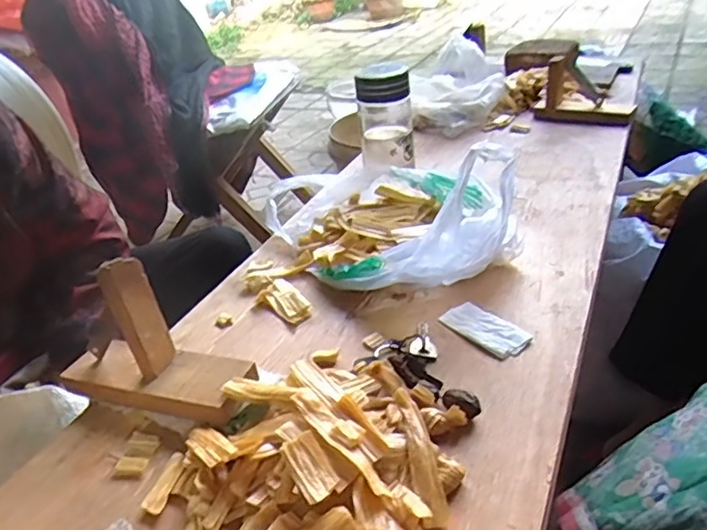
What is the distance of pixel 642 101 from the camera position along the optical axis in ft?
6.627

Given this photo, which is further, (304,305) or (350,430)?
(304,305)

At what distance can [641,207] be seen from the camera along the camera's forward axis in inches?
40.88

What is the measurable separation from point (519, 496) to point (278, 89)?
1377mm

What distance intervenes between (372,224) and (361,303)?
3.92 inches

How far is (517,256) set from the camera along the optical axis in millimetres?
660

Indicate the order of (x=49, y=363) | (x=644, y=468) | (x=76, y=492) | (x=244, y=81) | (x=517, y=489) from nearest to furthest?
(x=517, y=489) → (x=76, y=492) → (x=644, y=468) → (x=49, y=363) → (x=244, y=81)

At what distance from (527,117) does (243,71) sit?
94.7 cm

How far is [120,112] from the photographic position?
4.979 feet

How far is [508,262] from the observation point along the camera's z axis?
0.661 metres

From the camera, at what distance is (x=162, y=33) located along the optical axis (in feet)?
5.380

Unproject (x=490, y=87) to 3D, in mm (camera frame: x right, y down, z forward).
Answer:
(246, -317, 1076)

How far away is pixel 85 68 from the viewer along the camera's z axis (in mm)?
1471

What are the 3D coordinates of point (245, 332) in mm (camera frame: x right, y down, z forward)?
(-108, 67, 600)

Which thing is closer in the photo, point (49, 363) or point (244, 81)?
point (49, 363)

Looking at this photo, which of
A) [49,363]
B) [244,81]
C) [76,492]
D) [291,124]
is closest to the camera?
[76,492]

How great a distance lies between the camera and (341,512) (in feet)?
1.222

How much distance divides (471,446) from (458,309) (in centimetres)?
17.0

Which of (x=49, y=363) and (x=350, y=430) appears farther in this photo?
(x=49, y=363)

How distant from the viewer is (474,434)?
0.463 m

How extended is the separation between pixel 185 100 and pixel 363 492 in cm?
133.3

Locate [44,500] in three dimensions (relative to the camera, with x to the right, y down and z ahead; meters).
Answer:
(-0.234, 0.179, 0.456)

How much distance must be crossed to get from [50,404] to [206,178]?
3.280ft
